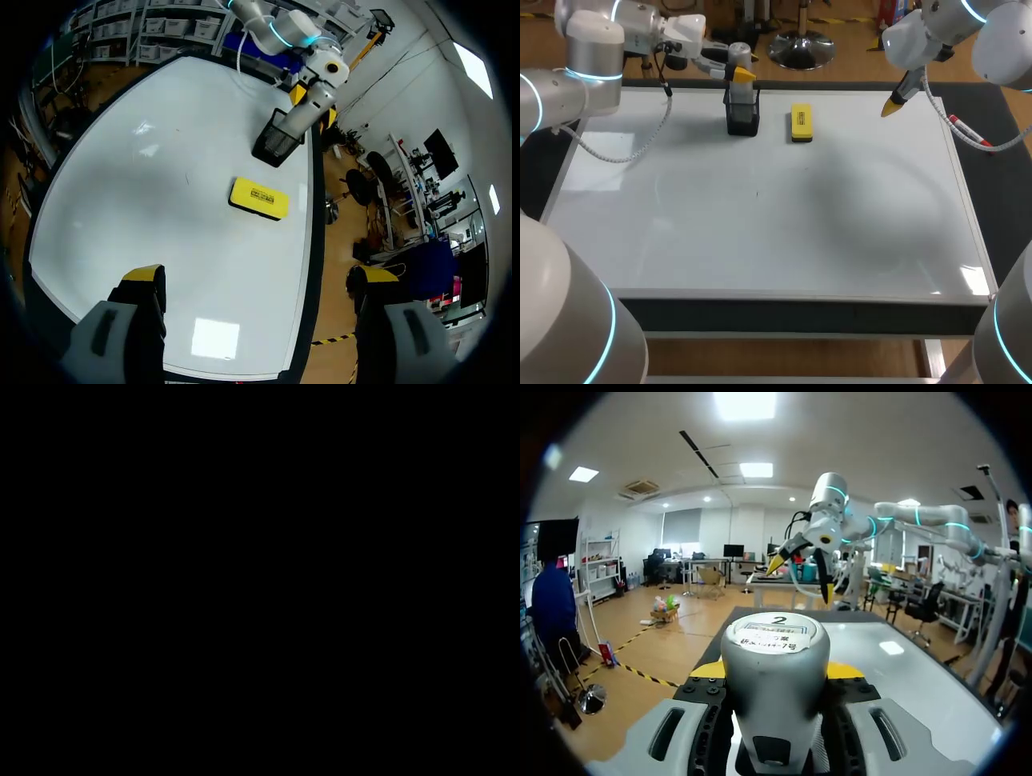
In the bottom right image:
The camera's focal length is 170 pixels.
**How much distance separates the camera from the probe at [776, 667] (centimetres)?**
6.0 cm

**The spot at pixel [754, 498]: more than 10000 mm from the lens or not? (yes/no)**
no

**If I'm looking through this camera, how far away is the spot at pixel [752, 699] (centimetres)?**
6.3 cm

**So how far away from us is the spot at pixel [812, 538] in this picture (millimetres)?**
361 mm

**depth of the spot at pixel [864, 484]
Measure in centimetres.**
272.6 cm

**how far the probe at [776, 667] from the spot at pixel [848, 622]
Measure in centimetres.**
63.1 cm

